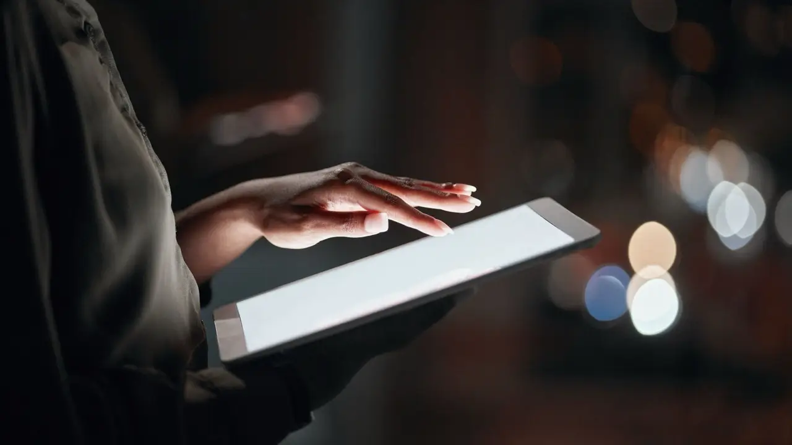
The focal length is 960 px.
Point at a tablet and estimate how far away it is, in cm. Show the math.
Location: (398, 280)
Opposite edges: (217, 337), (588, 223)
Apparent size = √((588 − 217)² + (337 − 223)²) = 388 px
Actual size ≈ 23.5 cm
Depth = focal length × actual size / apparent size = 960 × 23.5 / 388 = 58.1 cm
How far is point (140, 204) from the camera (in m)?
0.484
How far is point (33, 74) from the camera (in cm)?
43.8
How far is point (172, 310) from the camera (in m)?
0.521
